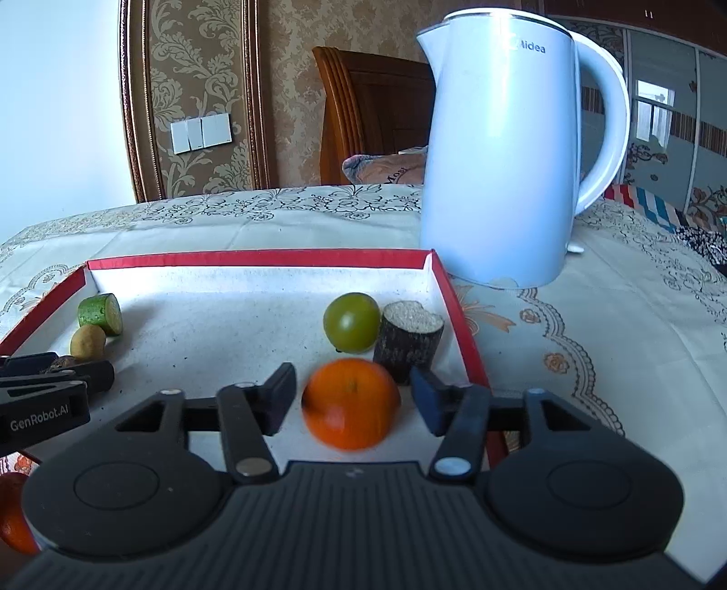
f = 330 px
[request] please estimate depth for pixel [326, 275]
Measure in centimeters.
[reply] 24.6 cm from the camera.
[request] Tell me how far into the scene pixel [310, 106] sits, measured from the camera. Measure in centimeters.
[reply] I'd estimate 104.5 cm.
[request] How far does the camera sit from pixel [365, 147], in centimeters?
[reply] Somewhere near 108.9 cm.
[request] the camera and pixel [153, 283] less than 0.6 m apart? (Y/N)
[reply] Y
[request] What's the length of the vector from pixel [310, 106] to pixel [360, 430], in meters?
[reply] 1.150 m
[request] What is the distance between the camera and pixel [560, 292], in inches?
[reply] It's about 9.9 in away.
